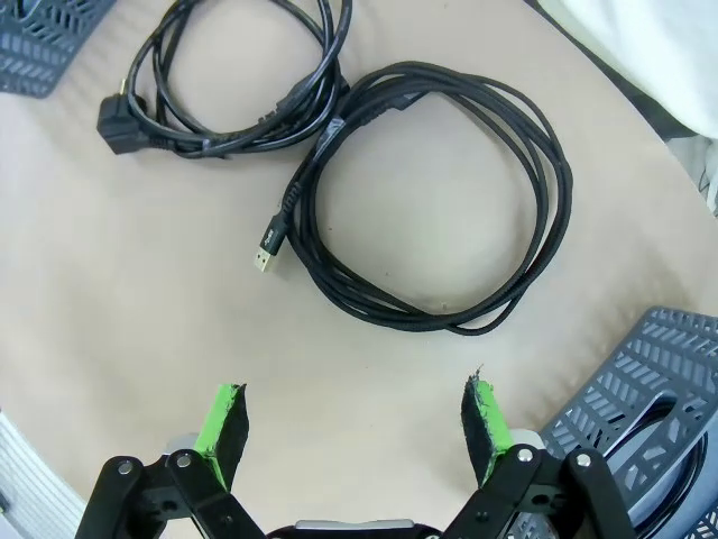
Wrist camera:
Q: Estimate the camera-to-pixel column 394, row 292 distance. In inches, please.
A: 10.2
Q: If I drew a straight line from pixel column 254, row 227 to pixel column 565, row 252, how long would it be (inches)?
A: 8.2
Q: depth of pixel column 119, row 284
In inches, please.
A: 10.7
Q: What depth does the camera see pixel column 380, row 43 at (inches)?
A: 9.4
